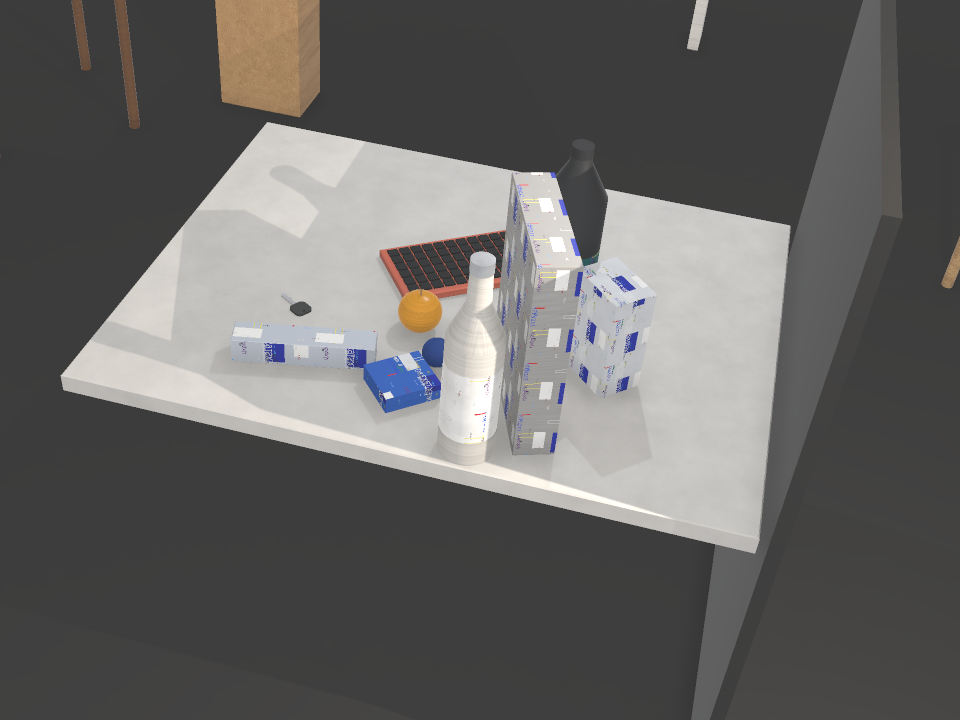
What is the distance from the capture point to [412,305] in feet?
5.72

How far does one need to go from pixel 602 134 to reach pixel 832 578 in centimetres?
165.8

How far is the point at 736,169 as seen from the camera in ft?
11.29

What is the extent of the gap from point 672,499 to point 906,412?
4.342 ft

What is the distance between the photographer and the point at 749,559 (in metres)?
1.70

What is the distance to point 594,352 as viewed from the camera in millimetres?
1678

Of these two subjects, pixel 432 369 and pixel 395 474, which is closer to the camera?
pixel 432 369

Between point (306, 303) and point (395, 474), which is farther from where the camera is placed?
point (395, 474)

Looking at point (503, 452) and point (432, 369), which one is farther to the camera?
point (432, 369)

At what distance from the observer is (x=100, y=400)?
8.283 feet

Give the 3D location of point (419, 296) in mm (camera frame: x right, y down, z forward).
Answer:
(-87, -91, 1752)

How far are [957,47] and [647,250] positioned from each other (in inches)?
107.51

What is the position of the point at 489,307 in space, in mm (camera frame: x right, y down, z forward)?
(11, -62, 1450)

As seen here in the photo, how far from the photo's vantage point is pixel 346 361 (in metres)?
1.70

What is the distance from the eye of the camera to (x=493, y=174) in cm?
213.6

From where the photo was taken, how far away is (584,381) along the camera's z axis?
1724 mm

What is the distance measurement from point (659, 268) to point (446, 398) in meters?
0.57
